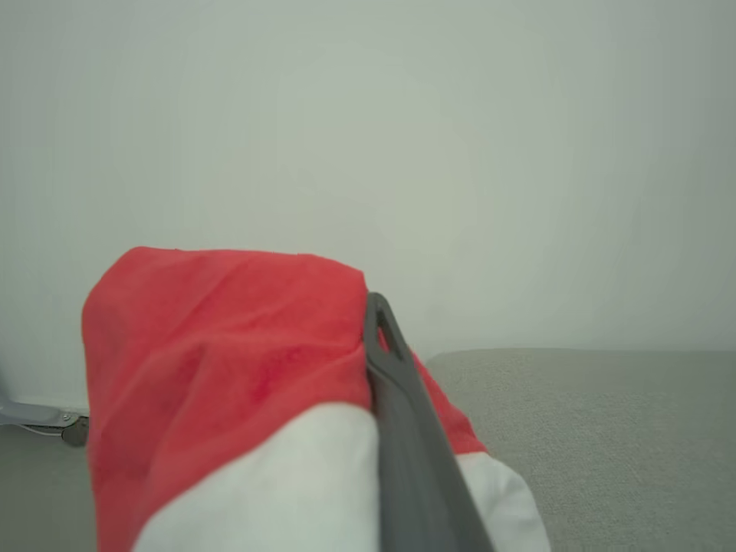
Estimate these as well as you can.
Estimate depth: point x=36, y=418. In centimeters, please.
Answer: It's about 68.8 centimeters away.
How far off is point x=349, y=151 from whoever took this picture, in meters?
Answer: Its depth is about 0.562 meters.
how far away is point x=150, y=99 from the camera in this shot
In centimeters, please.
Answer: 53.3 centimeters.
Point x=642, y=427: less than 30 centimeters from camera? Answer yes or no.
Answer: No
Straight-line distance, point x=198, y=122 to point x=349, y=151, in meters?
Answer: I get 0.229 meters.
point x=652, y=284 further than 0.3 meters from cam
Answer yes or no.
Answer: Yes
